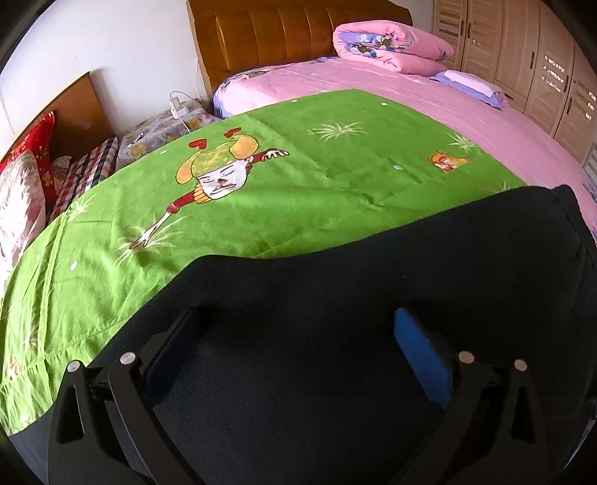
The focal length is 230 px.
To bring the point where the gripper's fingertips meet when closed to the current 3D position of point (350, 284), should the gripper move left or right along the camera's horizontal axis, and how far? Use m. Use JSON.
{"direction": "right", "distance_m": 0.026}

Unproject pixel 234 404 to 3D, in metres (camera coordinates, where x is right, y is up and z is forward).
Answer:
(-0.028, -0.070, 0.081)

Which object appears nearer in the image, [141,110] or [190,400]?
[190,400]

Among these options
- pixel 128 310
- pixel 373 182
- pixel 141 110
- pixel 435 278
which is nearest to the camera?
pixel 435 278

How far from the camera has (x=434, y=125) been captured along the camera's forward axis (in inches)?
10.67

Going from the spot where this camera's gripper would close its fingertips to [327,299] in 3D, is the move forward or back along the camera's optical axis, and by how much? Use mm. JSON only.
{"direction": "back", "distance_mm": 23}

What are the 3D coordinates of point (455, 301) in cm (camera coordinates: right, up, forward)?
(8.3, -2.9, 9.8)

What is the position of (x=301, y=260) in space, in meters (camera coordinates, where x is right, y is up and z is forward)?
(0.002, -0.008, 0.122)

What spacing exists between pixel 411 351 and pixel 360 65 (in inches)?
51.73

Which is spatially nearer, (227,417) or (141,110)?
(227,417)

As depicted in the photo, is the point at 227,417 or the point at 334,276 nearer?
the point at 227,417

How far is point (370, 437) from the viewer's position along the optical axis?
0.229ft

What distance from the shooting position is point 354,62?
941 millimetres

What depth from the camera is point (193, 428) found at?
7.4 centimetres

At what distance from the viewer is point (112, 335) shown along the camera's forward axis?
11.5 cm

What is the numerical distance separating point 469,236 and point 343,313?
0.10m

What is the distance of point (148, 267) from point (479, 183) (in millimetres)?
326

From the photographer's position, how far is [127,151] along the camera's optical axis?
77.4 centimetres

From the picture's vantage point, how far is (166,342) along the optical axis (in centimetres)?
7.5

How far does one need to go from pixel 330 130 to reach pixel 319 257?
19.7 centimetres

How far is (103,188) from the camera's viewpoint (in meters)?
0.23

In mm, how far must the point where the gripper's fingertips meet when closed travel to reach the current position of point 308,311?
27

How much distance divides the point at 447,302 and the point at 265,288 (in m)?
0.09

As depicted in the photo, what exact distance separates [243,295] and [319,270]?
4.0 centimetres

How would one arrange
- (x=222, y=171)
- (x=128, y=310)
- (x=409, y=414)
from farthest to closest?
(x=222, y=171) > (x=128, y=310) > (x=409, y=414)

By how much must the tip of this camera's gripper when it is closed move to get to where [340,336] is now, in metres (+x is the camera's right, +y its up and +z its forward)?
(0.020, -0.006, -0.033)

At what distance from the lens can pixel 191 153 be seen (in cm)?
24.8
